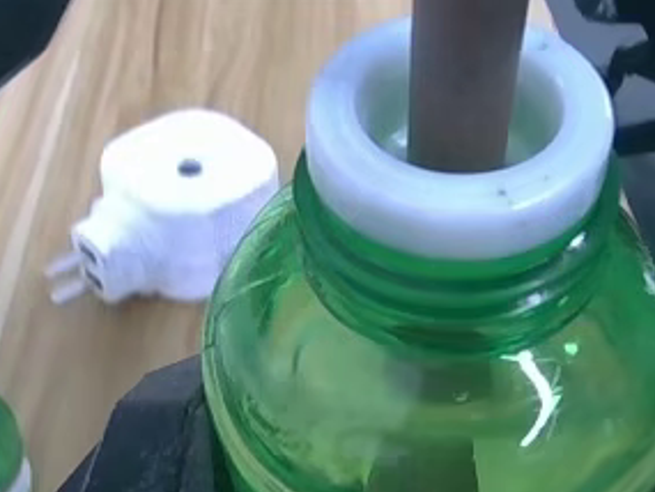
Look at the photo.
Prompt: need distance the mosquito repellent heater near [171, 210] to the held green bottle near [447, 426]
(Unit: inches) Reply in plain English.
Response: About 9.3 inches.

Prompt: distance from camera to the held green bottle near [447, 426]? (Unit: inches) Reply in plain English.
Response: It's about 2.6 inches away.

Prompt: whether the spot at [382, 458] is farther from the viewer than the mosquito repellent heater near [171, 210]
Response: No

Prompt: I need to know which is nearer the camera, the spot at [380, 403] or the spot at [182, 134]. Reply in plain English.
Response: The spot at [380, 403] is nearer.

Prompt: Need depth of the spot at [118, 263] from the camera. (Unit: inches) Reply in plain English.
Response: Roughly 11.7 inches.

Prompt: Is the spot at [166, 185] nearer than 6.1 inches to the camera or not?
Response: No

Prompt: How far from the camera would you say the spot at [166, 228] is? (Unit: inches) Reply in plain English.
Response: Somewhere near 11.6 inches.

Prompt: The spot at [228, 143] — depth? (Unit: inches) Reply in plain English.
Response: Around 12.7 inches.

